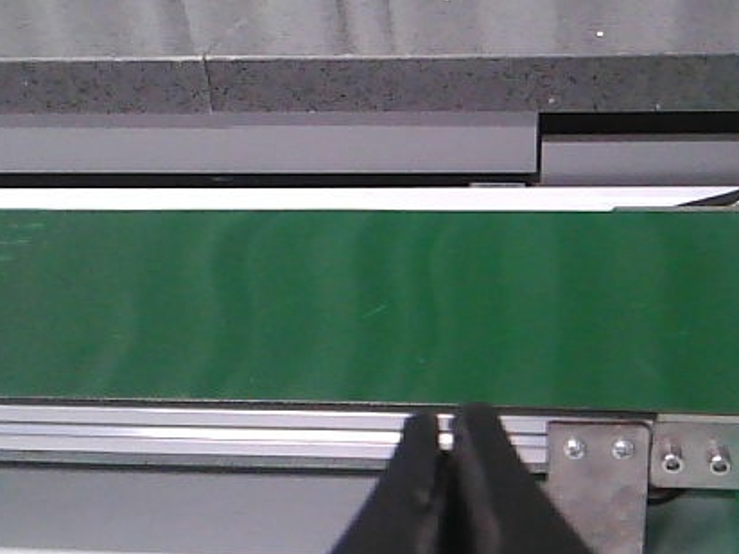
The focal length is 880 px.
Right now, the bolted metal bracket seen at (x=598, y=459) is 19 centimetres from the gripper tips.
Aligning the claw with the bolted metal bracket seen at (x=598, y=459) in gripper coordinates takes 5 centimetres to the right and 10 centimetres down.
